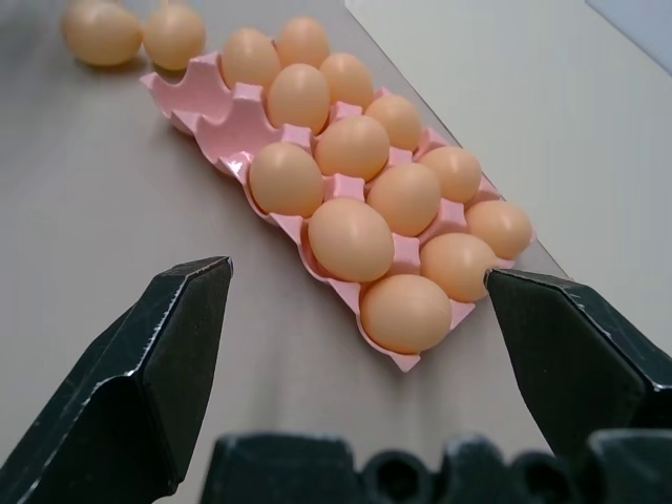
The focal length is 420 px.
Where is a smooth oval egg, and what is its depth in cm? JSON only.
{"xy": [286, 177], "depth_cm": 21.0}
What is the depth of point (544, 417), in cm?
7.9
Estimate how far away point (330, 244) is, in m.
0.197
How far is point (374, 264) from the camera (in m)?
0.196
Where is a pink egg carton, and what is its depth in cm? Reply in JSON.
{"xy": [227, 121], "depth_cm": 24.9}
